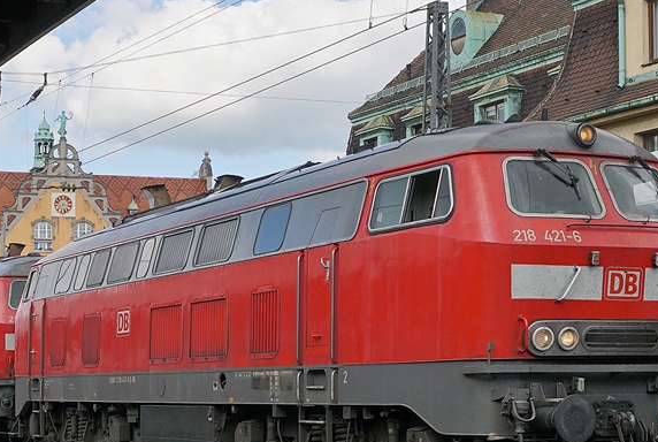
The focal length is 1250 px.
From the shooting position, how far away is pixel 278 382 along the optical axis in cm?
1302

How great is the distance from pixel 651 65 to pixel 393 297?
18.9 m

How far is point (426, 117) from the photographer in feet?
73.0

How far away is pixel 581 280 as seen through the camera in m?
11.0

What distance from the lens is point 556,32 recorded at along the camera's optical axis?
109ft

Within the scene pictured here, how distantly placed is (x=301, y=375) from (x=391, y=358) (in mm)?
1610

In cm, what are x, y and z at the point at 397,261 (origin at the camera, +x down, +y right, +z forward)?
(37, 61, 1133)

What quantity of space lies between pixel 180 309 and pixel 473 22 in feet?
78.8

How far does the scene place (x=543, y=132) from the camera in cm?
1161

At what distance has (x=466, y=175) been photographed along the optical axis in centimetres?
1102

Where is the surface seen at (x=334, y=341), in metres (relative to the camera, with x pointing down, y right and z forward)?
(1.16, 0.05, 12.11)

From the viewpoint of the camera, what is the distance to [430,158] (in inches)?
449

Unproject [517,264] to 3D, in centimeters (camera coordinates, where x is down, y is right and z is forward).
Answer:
(37, 157, 1068)

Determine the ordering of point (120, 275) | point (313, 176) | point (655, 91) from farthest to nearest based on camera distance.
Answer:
point (655, 91) > point (120, 275) > point (313, 176)

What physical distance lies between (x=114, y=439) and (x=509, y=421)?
8172 mm

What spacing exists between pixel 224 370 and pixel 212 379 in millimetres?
344

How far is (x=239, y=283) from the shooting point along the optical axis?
14.0 m

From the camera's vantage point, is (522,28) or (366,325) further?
(522,28)

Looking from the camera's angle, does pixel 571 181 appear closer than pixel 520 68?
Yes

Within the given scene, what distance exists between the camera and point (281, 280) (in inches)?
517

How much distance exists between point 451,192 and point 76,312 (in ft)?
29.7

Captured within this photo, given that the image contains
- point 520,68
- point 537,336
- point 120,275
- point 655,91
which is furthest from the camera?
point 520,68
